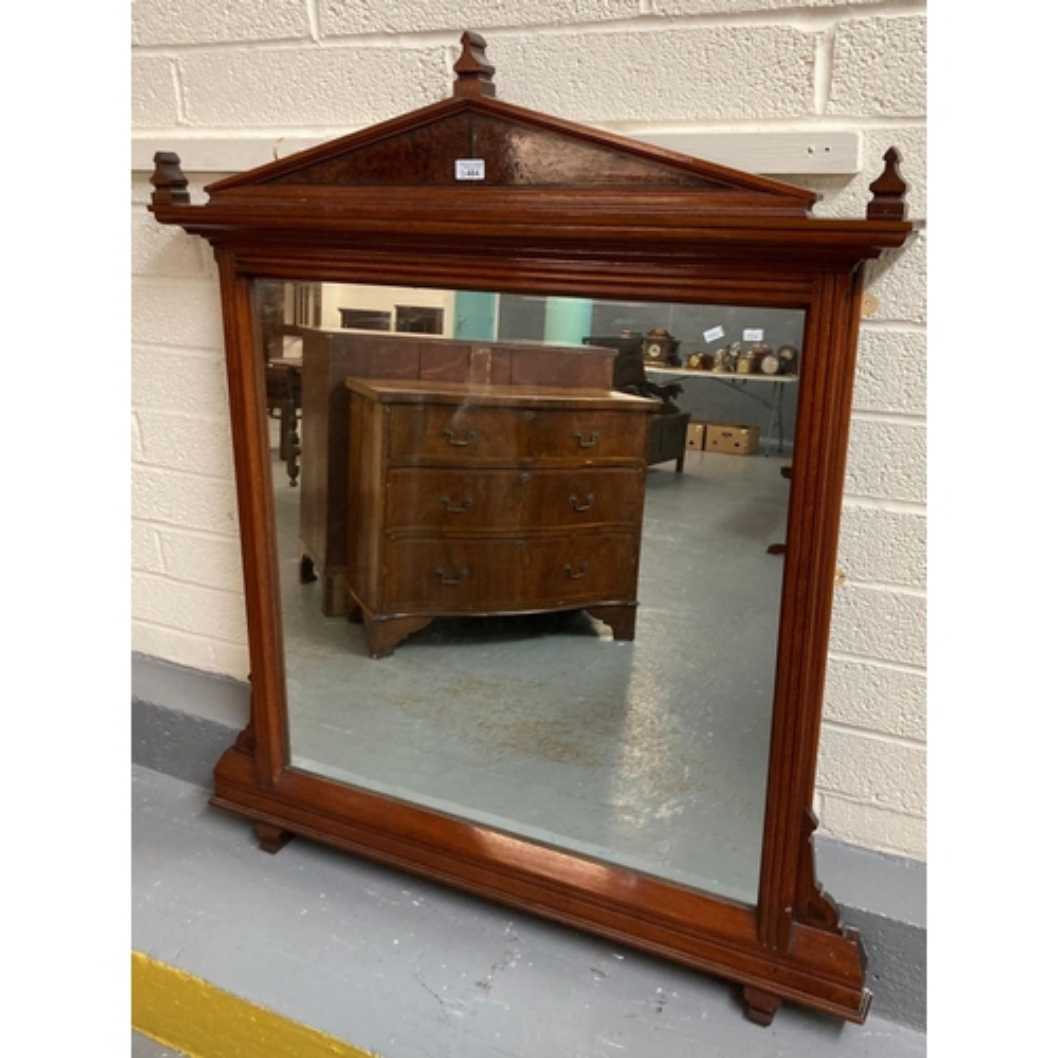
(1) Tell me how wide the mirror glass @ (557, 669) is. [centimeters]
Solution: It's about 83.6 cm across.
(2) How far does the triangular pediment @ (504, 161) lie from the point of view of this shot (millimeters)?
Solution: 1969 mm.
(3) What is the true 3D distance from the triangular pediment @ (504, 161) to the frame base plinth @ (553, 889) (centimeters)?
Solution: That's roughly 106.3 cm.
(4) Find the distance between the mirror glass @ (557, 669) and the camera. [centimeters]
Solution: Close to 218.8 cm.
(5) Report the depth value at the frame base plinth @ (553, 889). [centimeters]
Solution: It's roughly 215.7 cm from the lens.
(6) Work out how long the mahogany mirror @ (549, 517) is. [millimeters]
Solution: 1487 mm end to end.
